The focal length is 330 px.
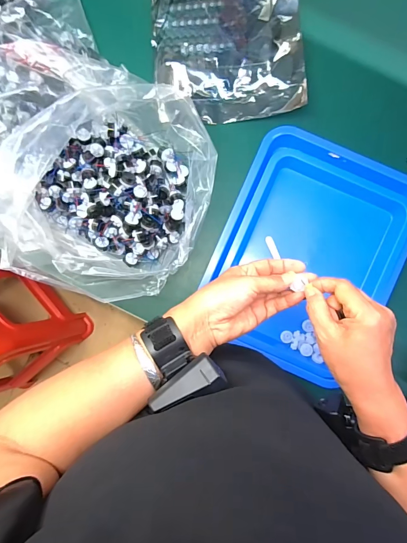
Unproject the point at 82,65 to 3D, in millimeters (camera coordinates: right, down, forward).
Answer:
(-192, -326, 541)

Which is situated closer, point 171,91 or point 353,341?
point 353,341

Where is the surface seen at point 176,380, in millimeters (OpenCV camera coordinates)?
(-24, 101, 302)

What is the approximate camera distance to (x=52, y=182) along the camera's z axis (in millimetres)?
568

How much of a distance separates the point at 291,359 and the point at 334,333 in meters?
0.238

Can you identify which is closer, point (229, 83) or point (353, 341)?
point (353, 341)

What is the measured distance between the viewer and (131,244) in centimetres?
56.8

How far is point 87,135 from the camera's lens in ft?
1.851

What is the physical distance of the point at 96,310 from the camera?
1.392 meters

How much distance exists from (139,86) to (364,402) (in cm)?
54.9

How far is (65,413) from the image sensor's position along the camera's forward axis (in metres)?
0.277

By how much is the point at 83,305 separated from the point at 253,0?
3.809ft

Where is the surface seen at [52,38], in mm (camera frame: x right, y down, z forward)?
(-246, -379, 558)

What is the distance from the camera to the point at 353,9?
2.285 feet

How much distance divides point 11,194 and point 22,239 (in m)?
0.084

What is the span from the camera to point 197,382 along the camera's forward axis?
0.955 feet

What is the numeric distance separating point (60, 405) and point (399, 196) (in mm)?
588

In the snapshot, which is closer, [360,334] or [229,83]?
[360,334]

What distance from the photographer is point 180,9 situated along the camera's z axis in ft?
1.910

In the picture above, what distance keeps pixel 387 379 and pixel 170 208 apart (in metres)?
0.405

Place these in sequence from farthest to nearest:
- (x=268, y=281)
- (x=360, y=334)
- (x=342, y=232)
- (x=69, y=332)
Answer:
(x=69, y=332) → (x=342, y=232) → (x=268, y=281) → (x=360, y=334)

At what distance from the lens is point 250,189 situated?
1.871 feet

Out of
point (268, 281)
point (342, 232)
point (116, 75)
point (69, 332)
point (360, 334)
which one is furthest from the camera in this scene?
point (69, 332)
